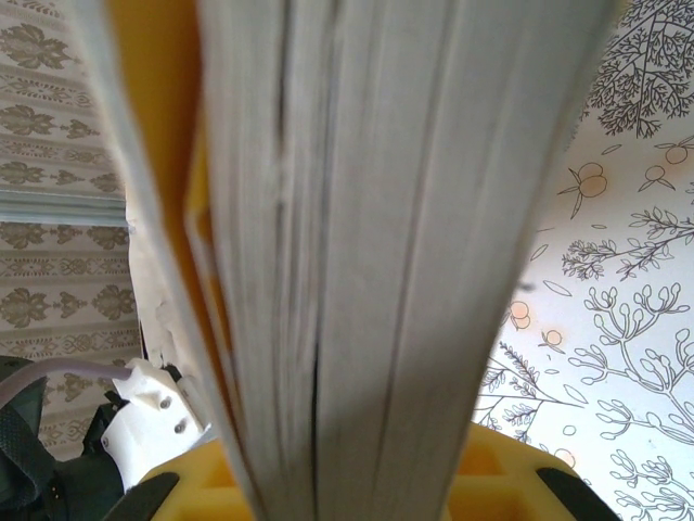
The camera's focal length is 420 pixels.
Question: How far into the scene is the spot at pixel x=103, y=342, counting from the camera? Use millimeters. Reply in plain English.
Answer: Seen from the camera, the spot at pixel x=103, y=342 lies at a depth of 750 mm.

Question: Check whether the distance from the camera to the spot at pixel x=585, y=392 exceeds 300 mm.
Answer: no

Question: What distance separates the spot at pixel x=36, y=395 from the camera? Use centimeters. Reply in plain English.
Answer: Measured from the camera, the spot at pixel x=36, y=395 is 22 cm away.

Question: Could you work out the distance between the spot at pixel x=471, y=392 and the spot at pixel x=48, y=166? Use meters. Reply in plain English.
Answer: Measured in 3D, the distance from the spot at pixel x=471, y=392 to the spot at pixel x=48, y=166 is 0.82 m.

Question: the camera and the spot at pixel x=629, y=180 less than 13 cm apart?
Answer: no

